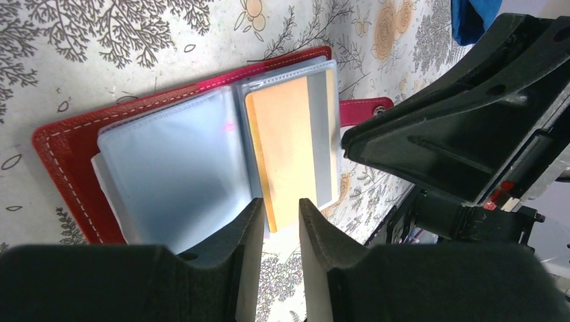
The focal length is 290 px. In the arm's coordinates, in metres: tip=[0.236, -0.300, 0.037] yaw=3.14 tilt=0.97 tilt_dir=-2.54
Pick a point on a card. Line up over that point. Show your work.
Card: pixel (288, 148)
Where the gripper would land: (261, 191)
Gap right in the image ~ 0.020 m
Gap up in the image ~ 0.021 m
Image right, in the arm's axes = (cos(yaw), sin(yaw)) = (cos(3.14), sin(3.14)) = (-1.000, 0.002)
Image up, in the arm's axes = (-sin(yaw), cos(yaw)) = (-0.002, -1.000)
Move = gap right * image right + gap up * image up = 0.020 * (-1.000, 0.002) + 0.021 * (-0.002, -1.000) = (-0.020, -0.021) m
New position = tip + move = (0.236, -0.300) + (-0.020, -0.021) = (0.216, -0.321) m
Distance to move = sqrt((-0.020)**2 + (-0.021)**2) = 0.029 m
Lined up before the move (within 0.02 m)? 0.029 >= 0.02, so no
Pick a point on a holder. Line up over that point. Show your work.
Holder: pixel (60, 148)
Where the gripper would land: (261, 191)
Gap right in the image ~ -0.079 m
Gap up in the image ~ 0.044 m
Image right, in the arm's axes = (cos(yaw), sin(yaw)) = (cos(3.14), sin(3.14)) = (-1.000, 0.002)
Image up, in the arm's axes = (-sin(yaw), cos(yaw)) = (-0.002, -1.000)
Move = gap right * image right + gap up * image up = -0.079 * (-1.000, 0.002) + 0.044 * (-0.002, -1.000) = (0.079, -0.044) m
New position = tip + move = (0.236, -0.300) + (0.079, -0.044) = (0.315, -0.344) m
Distance to move = sqrt(0.079**2 + (-0.044)**2) = 0.090 m
Lined up before the move (within 0.02 m)? 0.090 >= 0.02, so no
